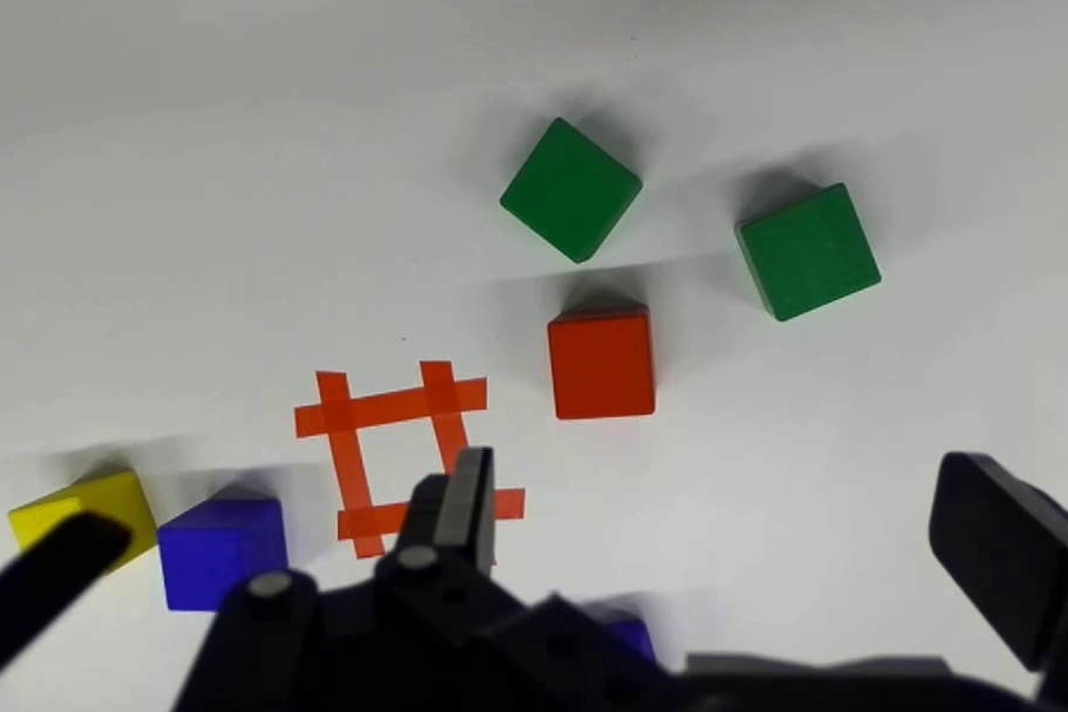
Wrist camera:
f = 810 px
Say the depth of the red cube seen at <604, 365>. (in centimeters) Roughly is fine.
39 centimeters

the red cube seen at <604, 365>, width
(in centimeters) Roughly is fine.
5 centimeters

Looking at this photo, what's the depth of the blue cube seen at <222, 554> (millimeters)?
447 millimeters

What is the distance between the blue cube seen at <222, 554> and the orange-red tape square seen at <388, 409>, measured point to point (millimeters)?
120 millimeters

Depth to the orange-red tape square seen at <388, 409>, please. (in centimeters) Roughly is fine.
47 centimeters

